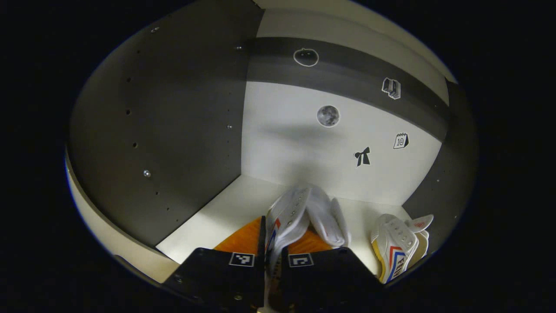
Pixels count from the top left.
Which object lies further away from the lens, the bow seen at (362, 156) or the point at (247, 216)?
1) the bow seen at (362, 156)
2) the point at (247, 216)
1
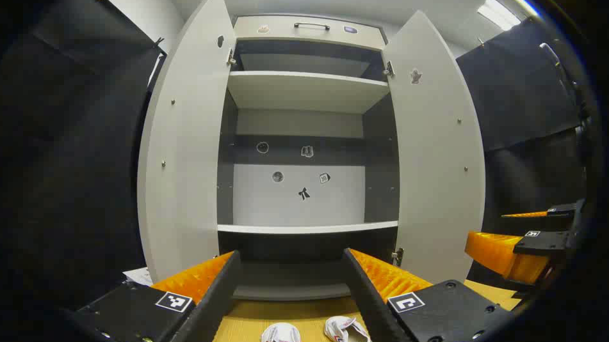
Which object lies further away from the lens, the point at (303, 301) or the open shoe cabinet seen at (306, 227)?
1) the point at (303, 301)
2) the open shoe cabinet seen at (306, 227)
1
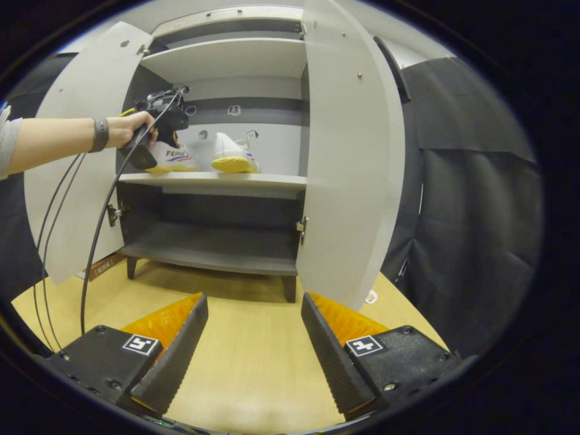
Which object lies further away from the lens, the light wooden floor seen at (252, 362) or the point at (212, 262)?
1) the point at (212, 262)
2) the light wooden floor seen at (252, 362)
1
